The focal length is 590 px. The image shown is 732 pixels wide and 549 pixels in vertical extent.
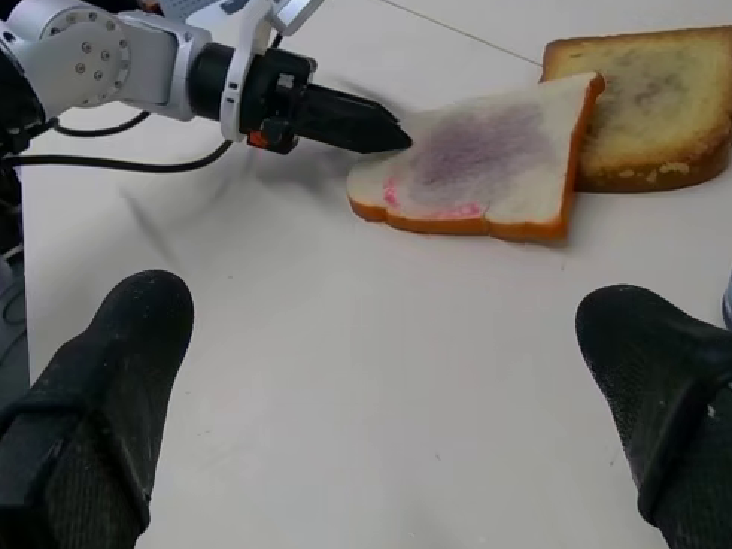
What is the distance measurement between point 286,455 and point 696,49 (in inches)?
12.52

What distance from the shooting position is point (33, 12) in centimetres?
30.4

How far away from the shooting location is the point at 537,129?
32.9 cm

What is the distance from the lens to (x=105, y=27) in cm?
32.0

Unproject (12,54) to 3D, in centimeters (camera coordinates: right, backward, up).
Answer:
(-18.5, -29.4, 11.6)

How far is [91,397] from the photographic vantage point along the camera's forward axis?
0.216 feet

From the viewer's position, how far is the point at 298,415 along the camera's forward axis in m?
0.261

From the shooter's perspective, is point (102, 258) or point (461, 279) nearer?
point (461, 279)

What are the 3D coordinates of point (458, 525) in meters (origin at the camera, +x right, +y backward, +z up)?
(0.033, -0.211, -0.089)

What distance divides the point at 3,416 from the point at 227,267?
0.938 feet

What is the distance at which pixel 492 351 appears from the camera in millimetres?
259

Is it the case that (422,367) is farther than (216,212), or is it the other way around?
(216,212)

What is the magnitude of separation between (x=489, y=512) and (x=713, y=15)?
368 mm

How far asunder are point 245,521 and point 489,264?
163 millimetres

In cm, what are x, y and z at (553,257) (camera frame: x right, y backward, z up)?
(9.0, -28.8, 0.8)

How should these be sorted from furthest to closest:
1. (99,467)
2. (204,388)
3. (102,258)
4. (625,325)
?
1. (102,258)
2. (204,388)
3. (625,325)
4. (99,467)

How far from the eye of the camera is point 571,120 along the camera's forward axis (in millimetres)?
318

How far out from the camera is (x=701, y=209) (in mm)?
286

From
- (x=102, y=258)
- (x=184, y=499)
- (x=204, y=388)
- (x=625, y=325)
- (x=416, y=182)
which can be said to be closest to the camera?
(x=625, y=325)

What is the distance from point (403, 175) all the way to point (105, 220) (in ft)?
0.734

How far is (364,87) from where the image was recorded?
45.6 cm

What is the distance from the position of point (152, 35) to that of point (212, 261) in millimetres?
139

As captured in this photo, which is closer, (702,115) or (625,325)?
(625,325)
